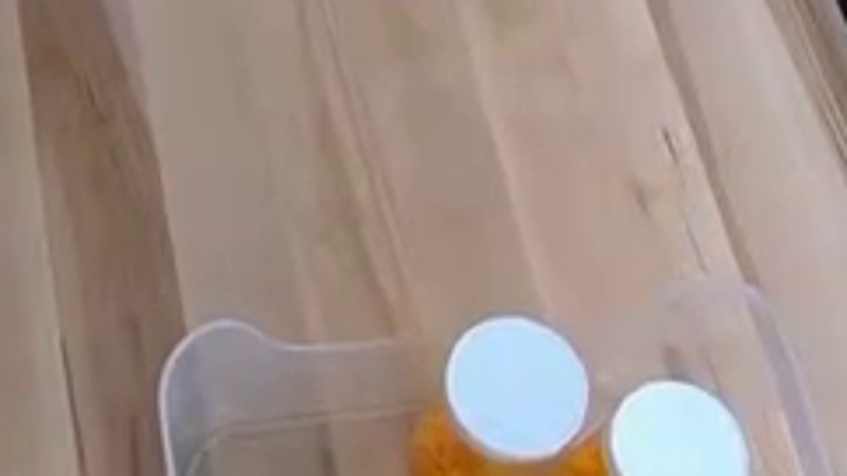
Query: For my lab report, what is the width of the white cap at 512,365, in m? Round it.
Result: 0.04 meters.
